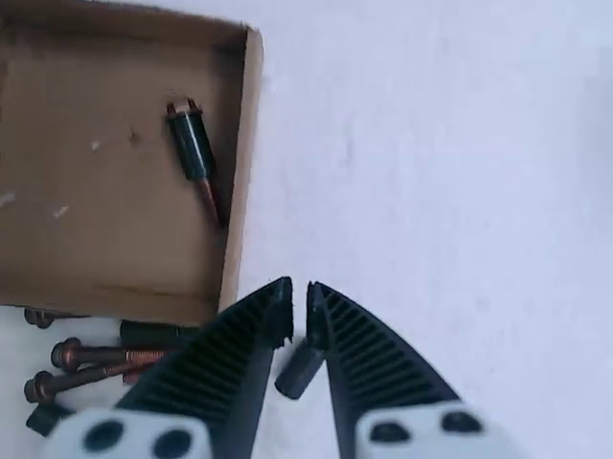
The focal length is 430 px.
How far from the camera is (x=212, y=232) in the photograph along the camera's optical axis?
25.1 centimetres

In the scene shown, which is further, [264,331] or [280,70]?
[280,70]

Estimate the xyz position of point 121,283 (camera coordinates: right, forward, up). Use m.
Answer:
(-0.114, 0.255, -0.032)

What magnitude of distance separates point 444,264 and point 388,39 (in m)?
0.132

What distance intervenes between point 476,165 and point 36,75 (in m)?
0.252

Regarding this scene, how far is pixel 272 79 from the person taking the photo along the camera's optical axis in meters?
0.242

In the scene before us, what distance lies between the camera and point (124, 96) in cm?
24.1

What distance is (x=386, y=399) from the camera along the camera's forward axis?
8.5cm

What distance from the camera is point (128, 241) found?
0.827ft

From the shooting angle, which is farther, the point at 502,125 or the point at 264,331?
the point at 502,125

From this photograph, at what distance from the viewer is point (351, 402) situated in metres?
0.087

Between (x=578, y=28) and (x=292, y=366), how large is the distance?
0.249m

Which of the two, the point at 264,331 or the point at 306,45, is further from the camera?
the point at 306,45

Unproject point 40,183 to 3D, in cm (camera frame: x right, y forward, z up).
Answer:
(-15.7, 24.8, 2.7)

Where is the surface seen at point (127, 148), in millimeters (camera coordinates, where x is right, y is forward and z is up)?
(-106, 245, 46)

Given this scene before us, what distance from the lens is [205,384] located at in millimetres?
90

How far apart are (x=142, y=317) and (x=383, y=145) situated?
0.161 m

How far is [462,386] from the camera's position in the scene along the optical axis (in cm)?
26.5

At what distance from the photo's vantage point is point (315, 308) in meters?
0.119

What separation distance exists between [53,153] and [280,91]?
13.3 cm

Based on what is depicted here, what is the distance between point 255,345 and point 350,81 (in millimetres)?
181
